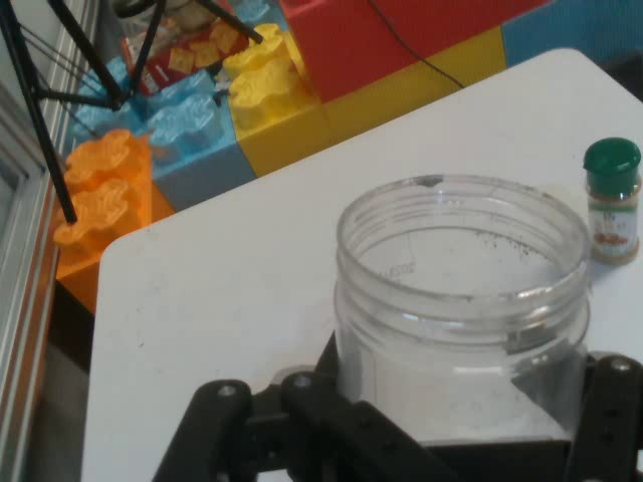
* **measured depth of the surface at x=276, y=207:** 66cm
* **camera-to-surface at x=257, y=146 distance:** 95cm
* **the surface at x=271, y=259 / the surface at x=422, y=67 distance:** 48cm
